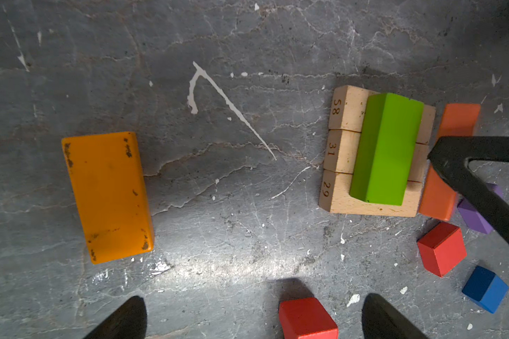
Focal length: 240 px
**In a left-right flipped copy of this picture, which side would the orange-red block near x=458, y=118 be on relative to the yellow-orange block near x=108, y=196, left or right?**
left

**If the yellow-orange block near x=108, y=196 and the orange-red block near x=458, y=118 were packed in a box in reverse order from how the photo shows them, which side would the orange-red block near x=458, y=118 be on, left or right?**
left

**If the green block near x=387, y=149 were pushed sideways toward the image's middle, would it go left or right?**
left

